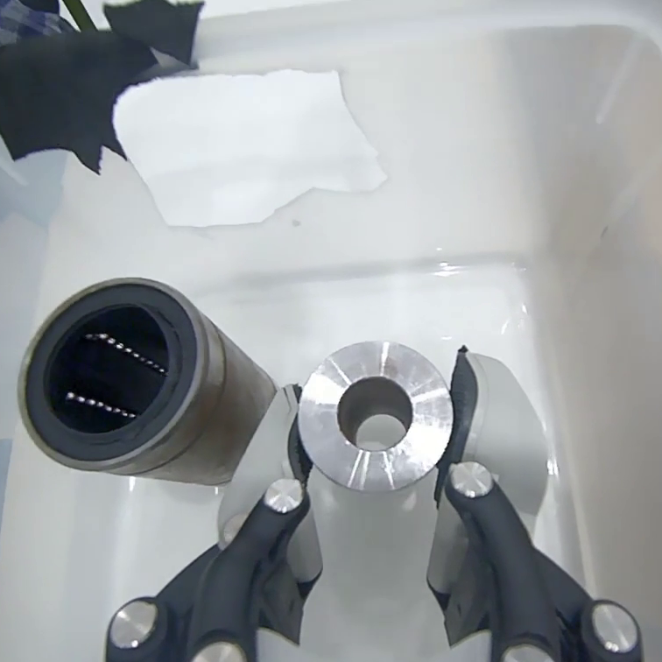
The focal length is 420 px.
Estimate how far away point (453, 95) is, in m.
0.110
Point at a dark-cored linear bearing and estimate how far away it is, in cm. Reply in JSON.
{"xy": [117, 381], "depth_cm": 13.1}
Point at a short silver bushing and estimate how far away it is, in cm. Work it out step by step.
Pixel: (407, 381)
Endpoints: (298, 410), (452, 423)
Span in pixels = √((452 - 298)² + (423 - 410)²) = 155 px
Actual span ≈ 3.9 cm
Distance from the camera = focal length × actual span / span in pixels = 420 × 3.9 / 155 = 10.6 cm
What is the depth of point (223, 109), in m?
0.112
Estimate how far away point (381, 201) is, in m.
0.148
